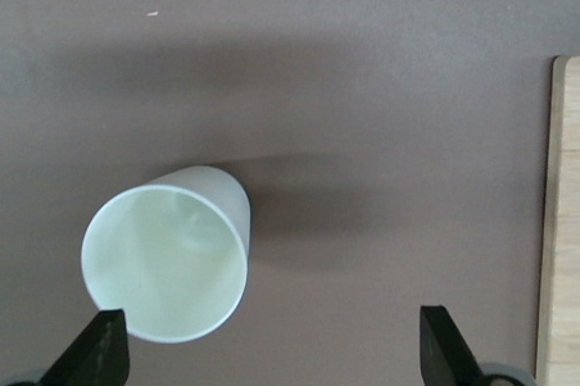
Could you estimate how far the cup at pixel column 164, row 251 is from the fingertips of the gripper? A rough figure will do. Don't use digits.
fourteen centimetres

